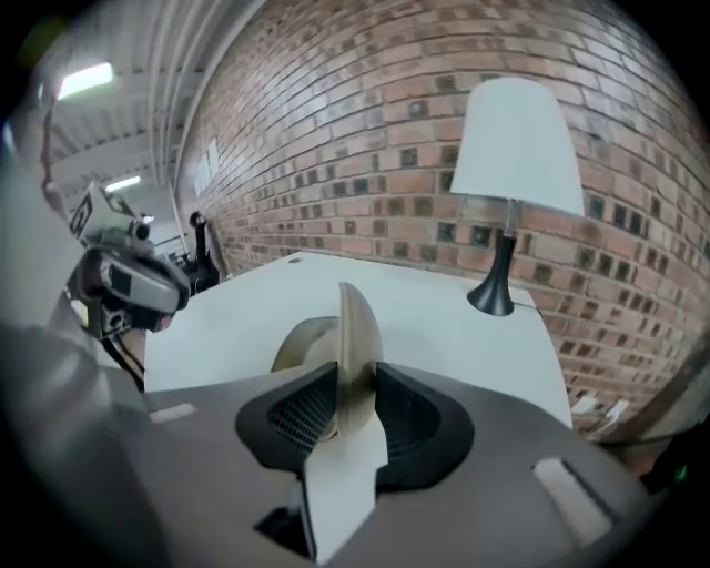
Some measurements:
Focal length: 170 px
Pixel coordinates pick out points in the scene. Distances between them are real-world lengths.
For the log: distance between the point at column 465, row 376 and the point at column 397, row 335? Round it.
Approx. 0.11 metres
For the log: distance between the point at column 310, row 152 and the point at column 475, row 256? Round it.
Approx. 0.59 metres
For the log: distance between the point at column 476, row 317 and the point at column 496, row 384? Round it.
Approx. 0.13 metres
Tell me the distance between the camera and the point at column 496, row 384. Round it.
Approx. 0.15 metres
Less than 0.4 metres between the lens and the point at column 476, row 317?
Yep
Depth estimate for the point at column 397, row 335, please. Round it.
Approx. 0.25 metres
